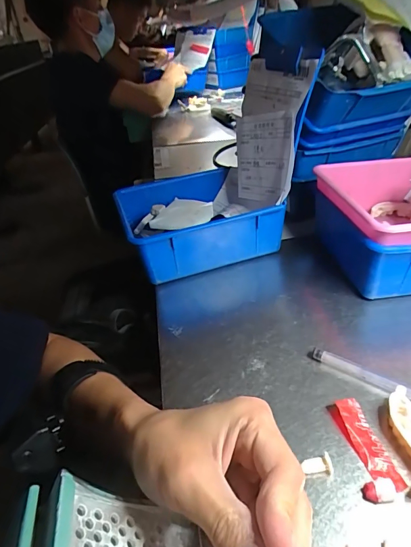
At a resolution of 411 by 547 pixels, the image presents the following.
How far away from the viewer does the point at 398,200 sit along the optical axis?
458 millimetres

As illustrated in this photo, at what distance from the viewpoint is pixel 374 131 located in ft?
1.576

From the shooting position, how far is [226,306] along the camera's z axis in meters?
0.383

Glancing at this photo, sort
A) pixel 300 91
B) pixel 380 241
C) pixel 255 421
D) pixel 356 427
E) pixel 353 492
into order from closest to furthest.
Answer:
pixel 255 421 → pixel 353 492 → pixel 356 427 → pixel 380 241 → pixel 300 91

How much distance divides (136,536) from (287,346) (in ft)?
0.603

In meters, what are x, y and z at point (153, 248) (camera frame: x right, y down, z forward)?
(-0.052, -0.025, 0.383)

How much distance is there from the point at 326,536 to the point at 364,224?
0.232 metres

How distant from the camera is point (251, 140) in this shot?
44.9 centimetres

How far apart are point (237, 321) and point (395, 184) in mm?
254

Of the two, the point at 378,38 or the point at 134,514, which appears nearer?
the point at 134,514

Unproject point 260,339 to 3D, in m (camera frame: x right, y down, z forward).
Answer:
(0.048, 0.058, 0.337)

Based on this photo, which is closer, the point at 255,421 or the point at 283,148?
the point at 255,421

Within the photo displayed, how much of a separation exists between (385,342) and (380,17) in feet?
1.096

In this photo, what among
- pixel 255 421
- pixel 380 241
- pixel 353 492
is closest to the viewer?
pixel 255 421

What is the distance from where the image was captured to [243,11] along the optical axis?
1.193 m

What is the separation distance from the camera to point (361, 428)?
0.258 metres

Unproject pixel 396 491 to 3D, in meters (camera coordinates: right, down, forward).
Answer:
(0.112, 0.127, 0.225)

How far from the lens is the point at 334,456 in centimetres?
24.5

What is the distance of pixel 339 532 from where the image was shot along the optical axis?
0.212 meters

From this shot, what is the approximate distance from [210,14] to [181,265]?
4.587 feet

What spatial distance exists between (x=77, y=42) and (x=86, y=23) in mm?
99

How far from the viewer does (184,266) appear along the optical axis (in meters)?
0.418
